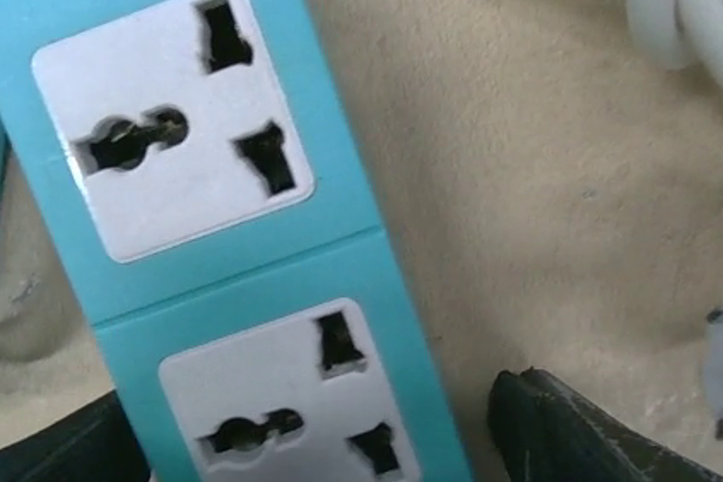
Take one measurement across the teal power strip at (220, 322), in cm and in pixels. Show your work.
Actual span ≈ 4.3 cm
Edges: (107, 363), (396, 261)
Span in the image = √((396 - 107)² + (363 - 261)²) = 306 px
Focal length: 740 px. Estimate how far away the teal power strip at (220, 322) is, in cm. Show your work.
Depth = focal length × actual span / span in the image = 740 × 4.3 / 306 = 10.4 cm
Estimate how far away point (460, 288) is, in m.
0.151
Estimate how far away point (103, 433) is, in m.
0.115
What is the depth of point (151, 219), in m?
0.101
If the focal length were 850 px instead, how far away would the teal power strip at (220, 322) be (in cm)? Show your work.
Depth = focal length × actual span / span in the image = 850 × 4.3 / 306 = 11.9 cm
